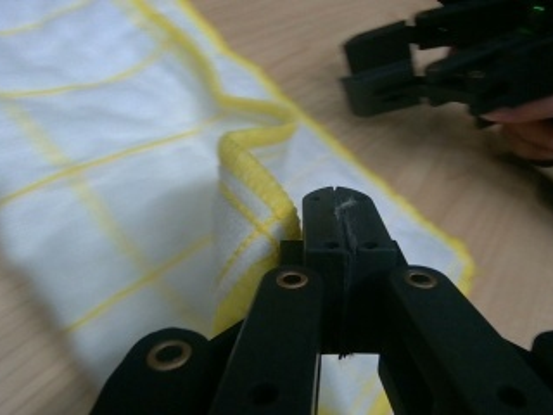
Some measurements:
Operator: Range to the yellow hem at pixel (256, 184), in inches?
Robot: 3.9
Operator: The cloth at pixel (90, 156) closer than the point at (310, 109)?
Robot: yes
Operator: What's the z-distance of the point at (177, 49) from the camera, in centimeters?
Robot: 21.6
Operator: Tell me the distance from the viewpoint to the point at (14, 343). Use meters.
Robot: 0.116
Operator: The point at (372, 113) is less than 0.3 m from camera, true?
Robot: yes
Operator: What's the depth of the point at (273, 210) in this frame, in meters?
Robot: 0.097
